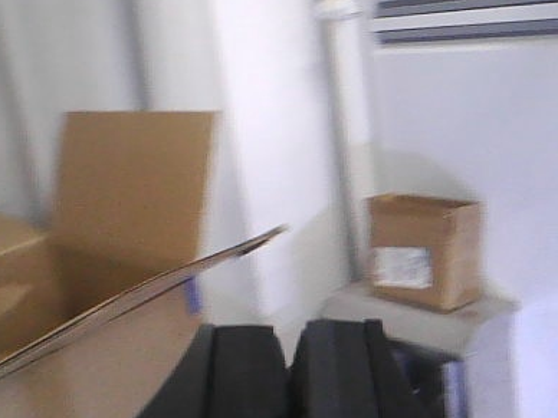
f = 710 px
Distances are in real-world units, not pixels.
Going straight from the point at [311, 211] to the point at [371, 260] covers 0.3 meters.
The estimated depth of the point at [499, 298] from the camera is 1.4 meters.
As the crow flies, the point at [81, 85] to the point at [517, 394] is 1.1 meters.
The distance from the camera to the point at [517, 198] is 1.3 meters.
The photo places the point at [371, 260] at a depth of 1.4 meters.
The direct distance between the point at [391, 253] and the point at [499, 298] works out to 0.2 meters.
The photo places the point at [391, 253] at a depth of 1.4 meters.
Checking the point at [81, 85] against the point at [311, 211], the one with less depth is the point at [81, 85].
